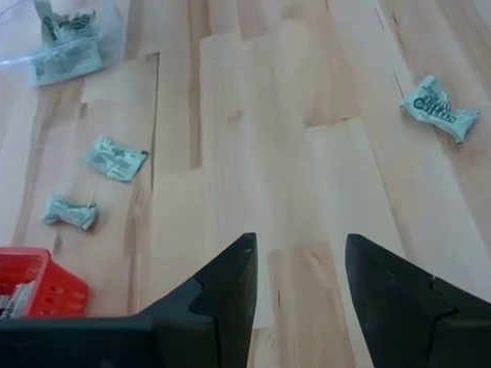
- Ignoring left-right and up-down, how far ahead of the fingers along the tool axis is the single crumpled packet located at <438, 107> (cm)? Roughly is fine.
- Approximately 15 centimeters.
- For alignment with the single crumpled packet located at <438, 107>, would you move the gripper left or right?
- Right.
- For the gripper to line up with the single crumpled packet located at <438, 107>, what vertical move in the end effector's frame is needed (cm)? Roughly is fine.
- Up 3 centimeters.
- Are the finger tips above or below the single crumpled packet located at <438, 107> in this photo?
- Below.
